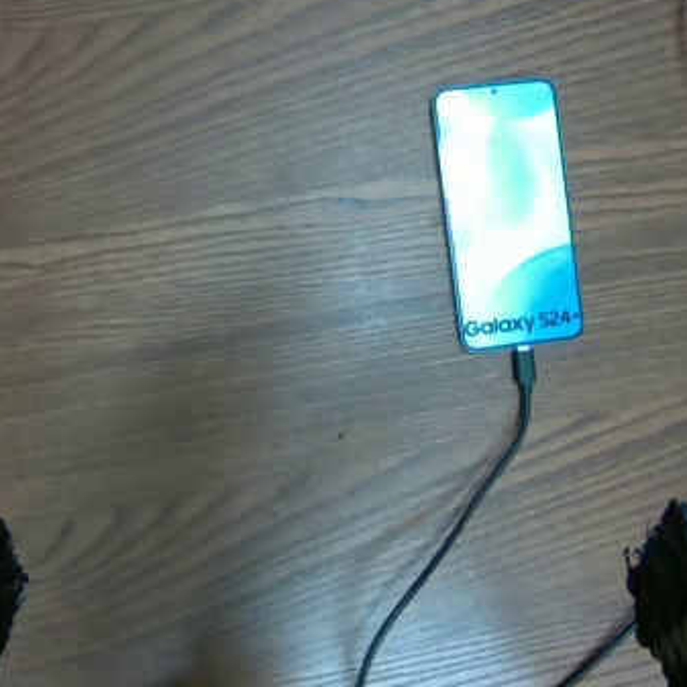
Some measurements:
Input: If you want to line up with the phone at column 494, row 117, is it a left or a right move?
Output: right
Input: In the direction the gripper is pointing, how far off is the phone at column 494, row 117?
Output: ~13.3 inches
